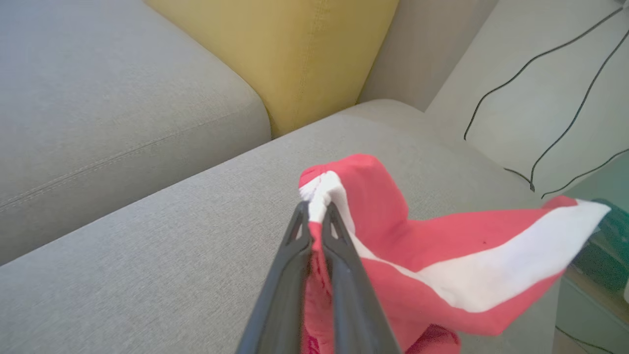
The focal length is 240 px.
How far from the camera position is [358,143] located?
434 mm

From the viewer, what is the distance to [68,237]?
246 mm

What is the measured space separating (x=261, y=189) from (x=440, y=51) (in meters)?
0.560

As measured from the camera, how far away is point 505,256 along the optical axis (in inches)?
6.29

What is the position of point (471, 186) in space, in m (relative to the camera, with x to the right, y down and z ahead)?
(0.283, -0.003, 0.428)

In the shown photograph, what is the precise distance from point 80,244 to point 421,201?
43.2 centimetres

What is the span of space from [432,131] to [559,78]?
404mm

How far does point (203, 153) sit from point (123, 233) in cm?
23.0

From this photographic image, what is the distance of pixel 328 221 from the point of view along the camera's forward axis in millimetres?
90

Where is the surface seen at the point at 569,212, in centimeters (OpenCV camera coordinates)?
(18.2, 1.8, 16.3)

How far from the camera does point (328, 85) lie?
22.45 inches

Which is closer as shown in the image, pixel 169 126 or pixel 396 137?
pixel 169 126

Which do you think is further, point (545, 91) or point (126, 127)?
point (545, 91)

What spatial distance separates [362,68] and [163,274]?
62.9 centimetres

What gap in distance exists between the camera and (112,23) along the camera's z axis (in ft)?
1.751

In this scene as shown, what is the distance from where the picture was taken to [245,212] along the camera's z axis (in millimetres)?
293

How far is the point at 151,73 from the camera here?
0.450 meters

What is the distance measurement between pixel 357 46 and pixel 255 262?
52.2 cm

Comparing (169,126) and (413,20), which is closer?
(169,126)

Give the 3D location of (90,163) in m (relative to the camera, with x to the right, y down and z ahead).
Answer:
(-0.325, -0.035, 0.336)

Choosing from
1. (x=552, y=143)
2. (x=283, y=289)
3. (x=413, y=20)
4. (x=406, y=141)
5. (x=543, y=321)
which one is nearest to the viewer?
(x=283, y=289)

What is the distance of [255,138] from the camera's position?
546mm

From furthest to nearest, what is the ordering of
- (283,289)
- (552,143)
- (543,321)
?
1. (552,143)
2. (543,321)
3. (283,289)
